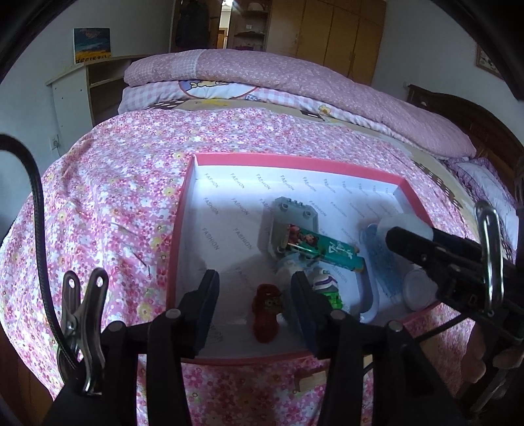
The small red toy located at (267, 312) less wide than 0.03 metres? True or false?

true

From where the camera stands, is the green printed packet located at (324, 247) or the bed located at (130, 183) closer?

The green printed packet, it seems.

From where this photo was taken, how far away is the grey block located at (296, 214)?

Close to 18.0 centimetres.

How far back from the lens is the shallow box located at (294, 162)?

It's roughly 20.2 centimetres from the lens.

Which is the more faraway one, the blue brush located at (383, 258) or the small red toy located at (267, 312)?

My answer is the blue brush.

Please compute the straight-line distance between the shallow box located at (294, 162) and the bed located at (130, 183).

It comes to 17.7 centimetres.

